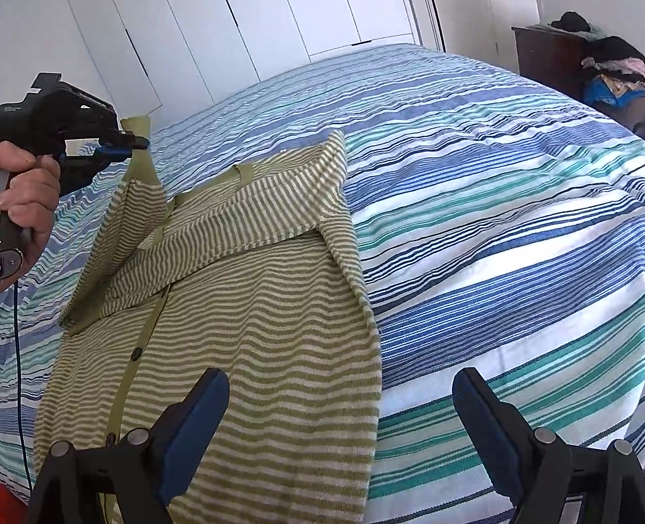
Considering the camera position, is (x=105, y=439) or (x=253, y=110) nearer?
(x=105, y=439)

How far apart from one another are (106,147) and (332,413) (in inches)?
11.58

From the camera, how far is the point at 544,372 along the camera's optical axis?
121 mm

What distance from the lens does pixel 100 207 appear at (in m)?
0.80

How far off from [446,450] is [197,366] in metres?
0.17

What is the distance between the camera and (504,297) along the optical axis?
0.16 m

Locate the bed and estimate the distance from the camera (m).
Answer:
(535, 222), 0.189 m

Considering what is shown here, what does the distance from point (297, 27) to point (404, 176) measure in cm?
214.7

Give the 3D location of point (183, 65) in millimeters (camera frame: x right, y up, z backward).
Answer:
(-1060, 1495, -1818)

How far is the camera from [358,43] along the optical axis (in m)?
1.84

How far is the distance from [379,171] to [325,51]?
210.5 cm

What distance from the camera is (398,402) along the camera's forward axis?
0.462 ft

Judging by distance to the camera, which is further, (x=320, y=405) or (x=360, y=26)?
(x=360, y=26)

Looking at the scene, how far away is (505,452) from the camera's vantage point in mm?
59

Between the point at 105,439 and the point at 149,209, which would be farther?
the point at 149,209

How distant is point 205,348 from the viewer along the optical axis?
215 mm

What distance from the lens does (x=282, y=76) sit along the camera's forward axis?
4.152 ft

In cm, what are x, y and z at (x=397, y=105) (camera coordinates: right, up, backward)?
(12.9, 28.1, -49.1)
